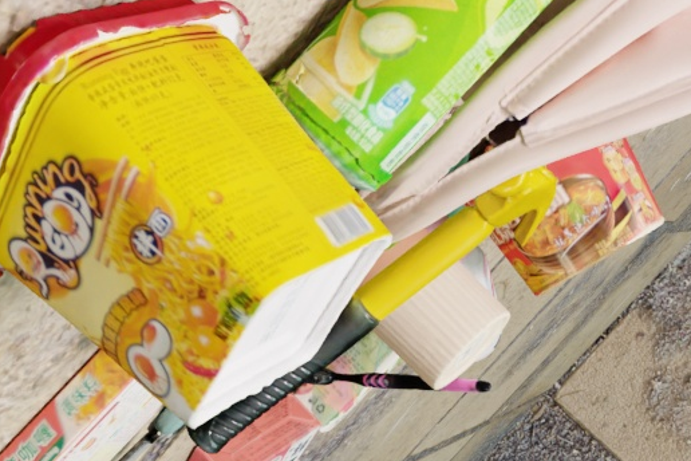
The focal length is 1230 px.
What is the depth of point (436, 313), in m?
0.867
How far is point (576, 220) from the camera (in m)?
0.841
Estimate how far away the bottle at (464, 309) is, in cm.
103.0
